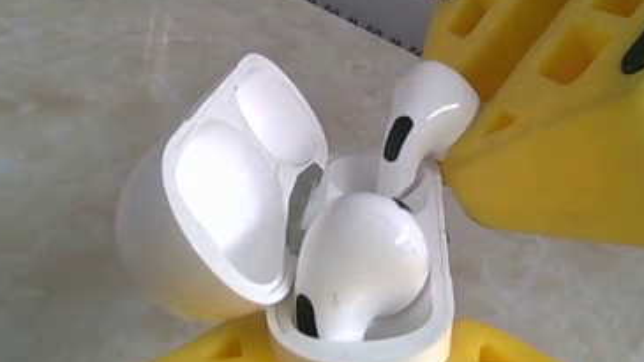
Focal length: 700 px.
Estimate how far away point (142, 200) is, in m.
0.07
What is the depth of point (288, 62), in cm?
64.9
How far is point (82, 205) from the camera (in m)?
0.43
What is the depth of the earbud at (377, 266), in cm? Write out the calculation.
Physical size ≈ 1.5 cm
Edges: (297, 266), (427, 266)
Apparent size = 427 - 297 = 130 px
Distance = focal length · physical size / apparent size = 700 · 1.5 / 130 = 8.1 cm
